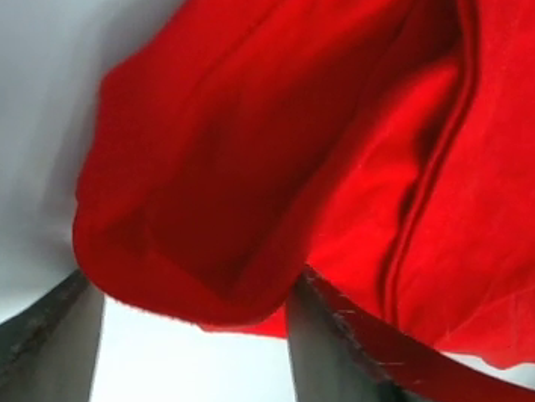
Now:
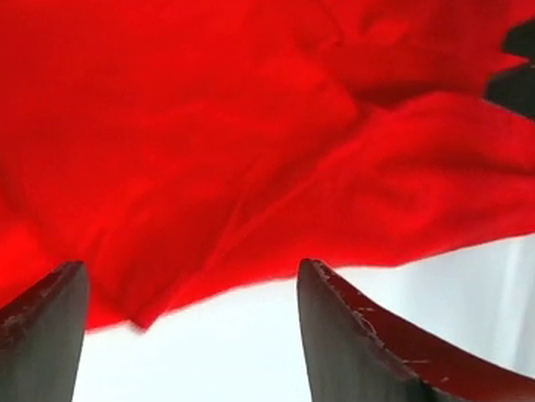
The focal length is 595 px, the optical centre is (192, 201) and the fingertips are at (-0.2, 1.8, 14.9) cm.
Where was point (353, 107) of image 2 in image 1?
out of view
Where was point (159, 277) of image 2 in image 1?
[436, 325]
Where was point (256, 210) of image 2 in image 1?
[500, 293]
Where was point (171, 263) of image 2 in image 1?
[438, 315]
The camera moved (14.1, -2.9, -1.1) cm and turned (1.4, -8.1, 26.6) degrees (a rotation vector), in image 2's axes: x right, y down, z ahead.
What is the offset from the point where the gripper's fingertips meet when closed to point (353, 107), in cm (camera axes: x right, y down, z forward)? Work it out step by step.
In image 1: out of view, so can't triangulate
Depth by eye ≈ 27.1 cm
Right of the camera = (x - centre x) × depth / focal length = (353 - 192) × 27.1 / 595 = 7.3 cm
Down from the camera = (y - centre y) × depth / focal length = (107 - 201) × 27.1 / 595 = -4.3 cm
Offset = (right, down, depth) - fingertips = (7.3, -4.3, 27.1) - (-0.2, 1.8, 14.9) = (7.5, -6.1, 12.2) cm
Is that point where the fingertips would close? no
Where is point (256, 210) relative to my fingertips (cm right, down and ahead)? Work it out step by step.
In image 1: (500, 293)
Lens distortion: small
Without the rotation = (500, 293) rotated by (-1.4, 8.1, -26.6) degrees = (627, 134)
Shift in x = 627 - 256 = 371 px
Pixels from centre = 627 - 192 = 435 px
Depth = (focal length × move right - pixels from centre × move ahead) / shift = (595 × 14.1 - 435 × (-1.1)) / 371 = (8389.5 - (-478.5)) / 371 = 8868 / 371 = 23.9 cm
Right of the camera = (x - centre x) × depth / focal length = (256 - 192) × 23.9 / 595 = 2.6 cm
Down from the camera = (y - centre y) × depth / focal length = (210 - 201) × 23.9 / 595 = 0.4 cm
Offset = (right, down, depth) - fingertips = (2.6, 0.4, 23.9) - (-0.2, 1.8, 14.9) = (2.8, -1.4, 9.0) cm
Is that point where the fingertips would close? no
